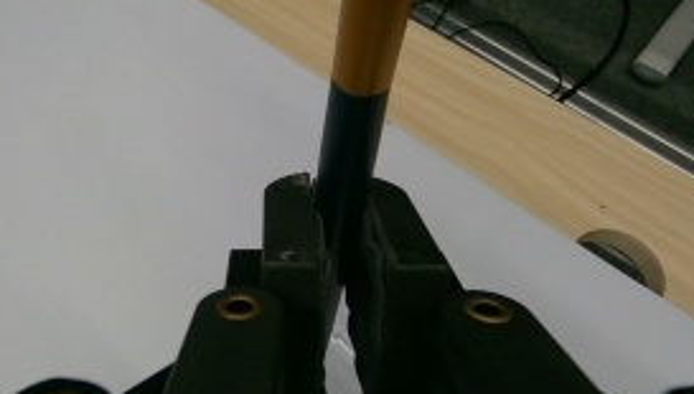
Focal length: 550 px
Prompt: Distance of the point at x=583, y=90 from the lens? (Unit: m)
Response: ~1.249 metres.

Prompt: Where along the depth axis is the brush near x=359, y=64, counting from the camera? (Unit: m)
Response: ~0.072 metres.

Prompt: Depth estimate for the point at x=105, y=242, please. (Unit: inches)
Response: ~11.5 inches.

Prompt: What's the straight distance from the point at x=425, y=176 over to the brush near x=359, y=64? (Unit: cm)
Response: ~25.5 centimetres.

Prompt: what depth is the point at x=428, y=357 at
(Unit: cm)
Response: ~7.8 centimetres.

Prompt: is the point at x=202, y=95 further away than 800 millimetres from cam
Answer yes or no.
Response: No.

